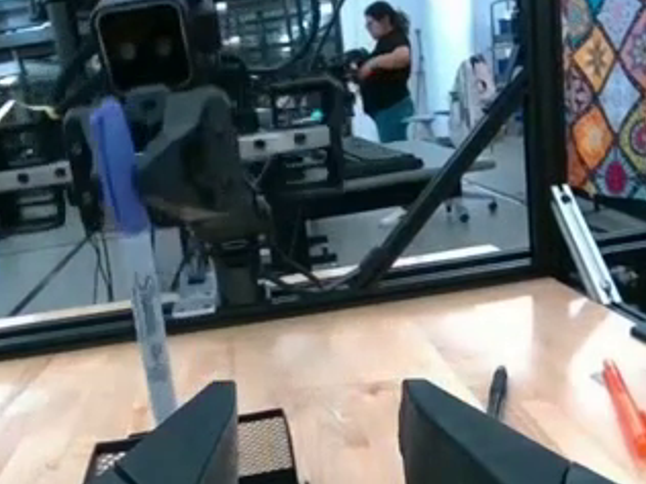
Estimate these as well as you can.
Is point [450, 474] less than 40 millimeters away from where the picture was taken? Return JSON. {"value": false}
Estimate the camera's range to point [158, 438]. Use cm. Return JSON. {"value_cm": 8.0}
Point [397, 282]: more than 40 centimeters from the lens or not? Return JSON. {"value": true}
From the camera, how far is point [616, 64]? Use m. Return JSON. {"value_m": 3.763}
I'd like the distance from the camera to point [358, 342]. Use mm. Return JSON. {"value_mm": 658}
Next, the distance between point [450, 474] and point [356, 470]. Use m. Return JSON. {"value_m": 0.379}
